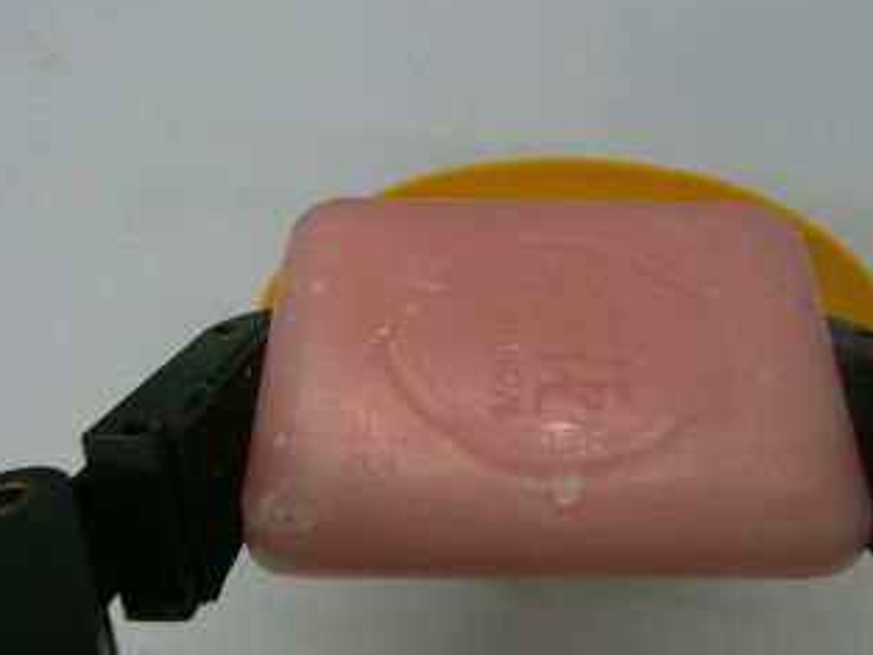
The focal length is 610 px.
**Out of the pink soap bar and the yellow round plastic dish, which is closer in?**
the pink soap bar

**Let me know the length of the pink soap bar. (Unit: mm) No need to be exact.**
74 millimetres

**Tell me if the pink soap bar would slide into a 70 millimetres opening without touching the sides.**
yes

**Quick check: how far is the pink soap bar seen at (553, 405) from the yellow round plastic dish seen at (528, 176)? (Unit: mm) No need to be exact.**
72 millimetres

